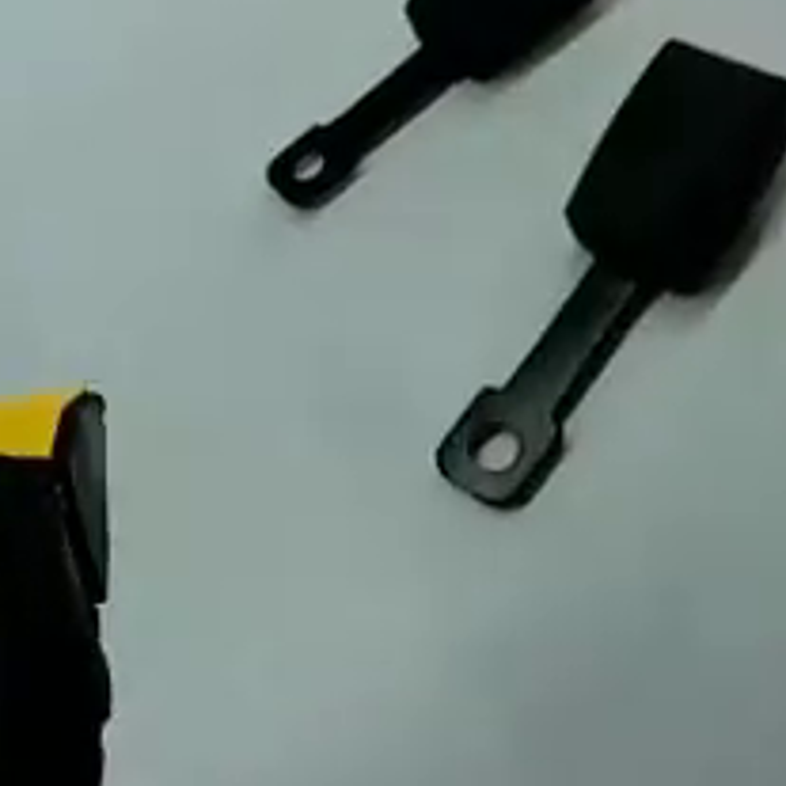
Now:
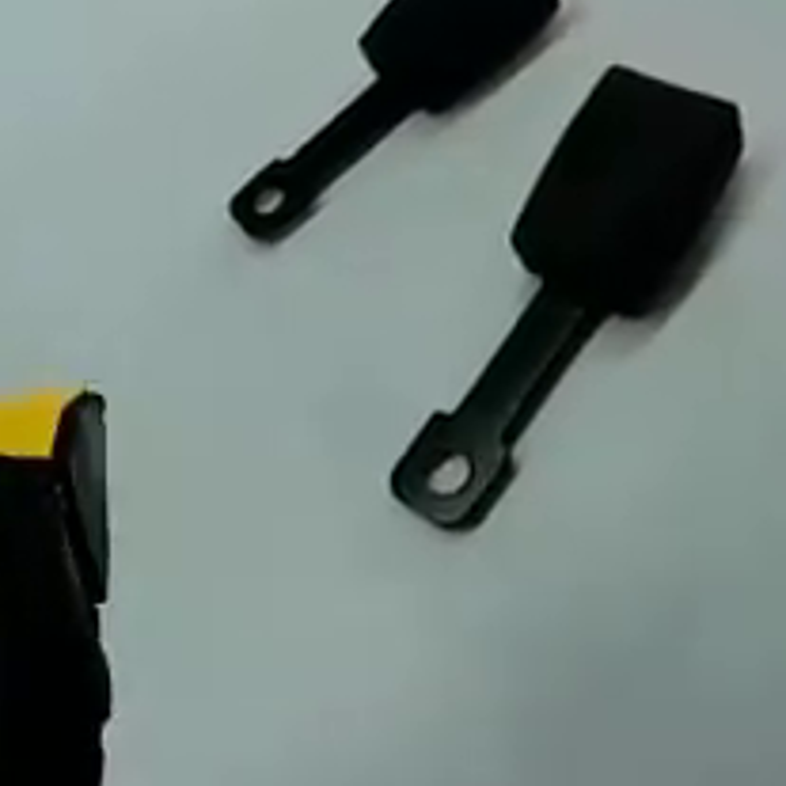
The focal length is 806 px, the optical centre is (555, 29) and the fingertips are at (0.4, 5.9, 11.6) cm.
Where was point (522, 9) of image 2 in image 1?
out of view
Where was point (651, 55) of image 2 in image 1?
[706, 30]
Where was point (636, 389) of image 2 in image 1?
[690, 367]
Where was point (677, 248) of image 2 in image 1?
[732, 226]
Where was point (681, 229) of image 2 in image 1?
[736, 207]
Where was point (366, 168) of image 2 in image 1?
[410, 135]
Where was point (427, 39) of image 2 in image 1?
[473, 7]
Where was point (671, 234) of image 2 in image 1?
[726, 211]
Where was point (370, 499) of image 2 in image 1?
[412, 475]
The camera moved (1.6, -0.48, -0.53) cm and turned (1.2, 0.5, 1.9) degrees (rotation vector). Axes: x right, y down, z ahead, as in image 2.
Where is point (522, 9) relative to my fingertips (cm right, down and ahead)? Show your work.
Same point in image 1: out of view, so can't triangulate
Depth ≈ 32.2 cm
Right of the camera = (x - centre x) · depth / focal length = (522 - 555) · 32.2 / 806 = -1.3 cm
Down from the camera = (y - centre y) · depth / focal length = (9 - 29) · 32.2 / 806 = -0.8 cm
From the fingertips = (right, down, depth) - fingertips = (-1.3, -0.8, 32.2) - (0.4, 5.9, 11.6) = (-1.7, -6.7, 20.6) cm
Is that point where the fingertips would close? no
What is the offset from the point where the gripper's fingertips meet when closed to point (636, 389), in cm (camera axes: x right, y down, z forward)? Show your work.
Same point in image 1: (690, 367)
Lens distortion: too large to triangulate
Depth ≈ 21.9 cm
Right of the camera ≈ 2.4 cm
Down from the camera ≈ 10.5 cm
From the fingertips = (right, down, depth) - fingertips = (2.4, 10.5, 21.9) - (0.4, 5.9, 11.6) = (2.0, 4.6, 10.3) cm
Is that point where the fingertips would close? no
